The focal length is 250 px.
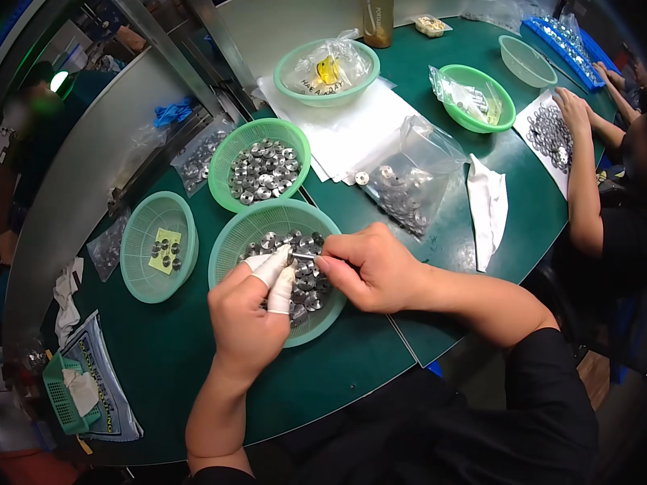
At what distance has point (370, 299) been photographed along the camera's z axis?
0.731 ft

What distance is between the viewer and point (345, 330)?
0.332 meters

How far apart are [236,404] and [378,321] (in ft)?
0.711

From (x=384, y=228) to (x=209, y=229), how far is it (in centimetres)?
29.9

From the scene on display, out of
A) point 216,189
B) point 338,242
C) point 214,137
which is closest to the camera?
point 338,242

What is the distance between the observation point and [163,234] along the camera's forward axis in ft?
1.330

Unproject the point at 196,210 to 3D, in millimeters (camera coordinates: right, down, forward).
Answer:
(-232, -60, 409)

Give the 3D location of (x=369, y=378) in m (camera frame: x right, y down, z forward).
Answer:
(0.068, 0.194, 0.314)

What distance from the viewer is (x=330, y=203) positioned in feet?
1.247

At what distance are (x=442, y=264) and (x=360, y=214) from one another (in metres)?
0.146

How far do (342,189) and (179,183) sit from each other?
1.075 feet

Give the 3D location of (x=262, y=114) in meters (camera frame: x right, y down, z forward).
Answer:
(-0.117, -0.254, 0.432)

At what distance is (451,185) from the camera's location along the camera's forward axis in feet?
1.175

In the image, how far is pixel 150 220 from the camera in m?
0.397

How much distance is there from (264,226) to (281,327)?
0.182 metres

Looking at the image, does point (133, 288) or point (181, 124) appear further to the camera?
point (181, 124)

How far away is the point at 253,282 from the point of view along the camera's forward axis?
0.204 meters

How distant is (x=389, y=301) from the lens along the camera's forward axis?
0.226 metres

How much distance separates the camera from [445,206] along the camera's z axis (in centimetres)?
35.3

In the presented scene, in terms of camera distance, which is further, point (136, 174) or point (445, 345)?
point (136, 174)

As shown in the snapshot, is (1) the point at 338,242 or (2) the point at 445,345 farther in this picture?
(2) the point at 445,345

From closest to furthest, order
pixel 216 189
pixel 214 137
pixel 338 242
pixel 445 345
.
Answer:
pixel 338 242 → pixel 445 345 → pixel 216 189 → pixel 214 137

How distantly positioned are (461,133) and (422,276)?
1.034 ft
